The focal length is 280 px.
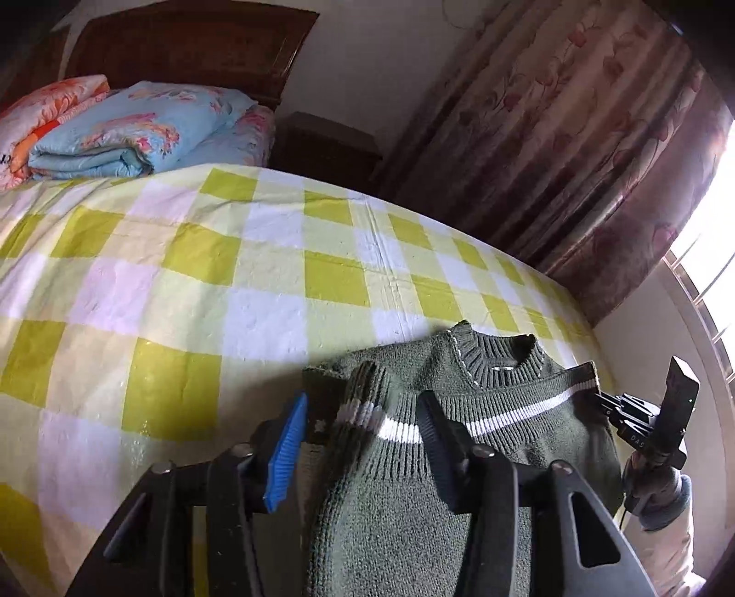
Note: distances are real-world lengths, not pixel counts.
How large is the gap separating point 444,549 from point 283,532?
0.10 m

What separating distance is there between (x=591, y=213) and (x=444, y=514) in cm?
69.6

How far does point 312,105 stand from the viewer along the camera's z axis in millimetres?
1219

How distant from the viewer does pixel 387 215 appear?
34.8 centimetres

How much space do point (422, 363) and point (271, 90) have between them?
1.51 metres

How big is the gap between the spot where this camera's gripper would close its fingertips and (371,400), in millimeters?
13

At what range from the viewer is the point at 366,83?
3.741ft

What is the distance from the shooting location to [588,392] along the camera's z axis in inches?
10.20

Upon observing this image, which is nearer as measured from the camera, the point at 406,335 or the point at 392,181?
the point at 406,335

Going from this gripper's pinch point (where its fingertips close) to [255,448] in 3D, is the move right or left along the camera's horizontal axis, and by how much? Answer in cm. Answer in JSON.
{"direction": "left", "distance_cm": 3.2}

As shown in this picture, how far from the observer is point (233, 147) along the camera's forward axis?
696mm

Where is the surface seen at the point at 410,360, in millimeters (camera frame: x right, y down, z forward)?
(36, 29, 204)

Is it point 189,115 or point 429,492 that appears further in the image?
point 189,115

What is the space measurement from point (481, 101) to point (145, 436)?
4.459 feet

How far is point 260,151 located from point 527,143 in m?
0.91

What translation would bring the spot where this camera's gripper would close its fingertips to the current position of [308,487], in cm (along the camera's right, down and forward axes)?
(-2.8, 5.5, 0.0)

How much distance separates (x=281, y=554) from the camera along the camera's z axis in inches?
4.17

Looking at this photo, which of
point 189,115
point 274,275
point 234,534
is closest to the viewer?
point 234,534

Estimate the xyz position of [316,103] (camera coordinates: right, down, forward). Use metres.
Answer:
(-0.249, -1.203, 1.212)

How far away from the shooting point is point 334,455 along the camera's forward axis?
0.398ft

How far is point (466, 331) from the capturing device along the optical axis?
0.24 metres

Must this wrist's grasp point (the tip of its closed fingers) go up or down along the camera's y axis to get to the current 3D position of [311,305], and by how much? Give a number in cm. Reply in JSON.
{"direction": "up", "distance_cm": 4.6}

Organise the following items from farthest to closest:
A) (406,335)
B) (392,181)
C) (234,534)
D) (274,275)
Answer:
1. (392,181)
2. (406,335)
3. (274,275)
4. (234,534)

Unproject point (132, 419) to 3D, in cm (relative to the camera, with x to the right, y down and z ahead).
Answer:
(-12.0, 5.2, 10.5)

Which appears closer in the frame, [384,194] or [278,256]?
[278,256]

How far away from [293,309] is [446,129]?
1283 millimetres

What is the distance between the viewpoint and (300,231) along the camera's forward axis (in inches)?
10.08
